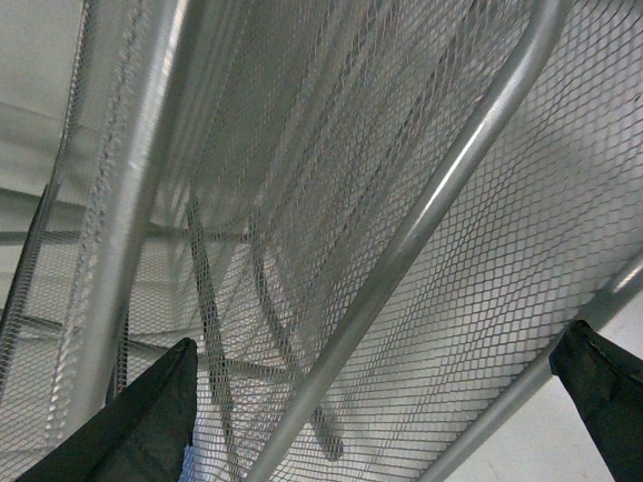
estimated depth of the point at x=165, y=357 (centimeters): 9.0
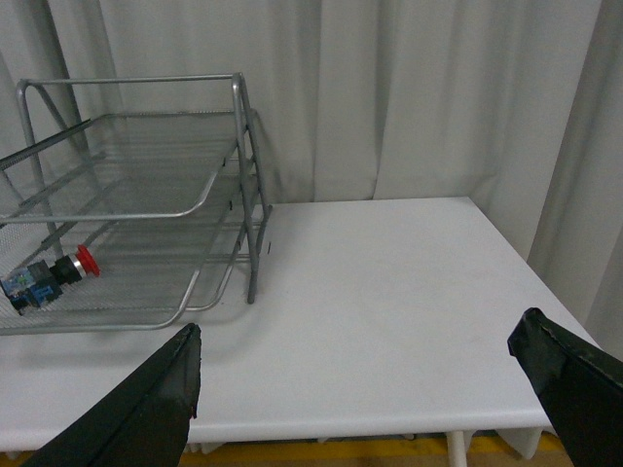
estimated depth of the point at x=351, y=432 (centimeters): 36.0
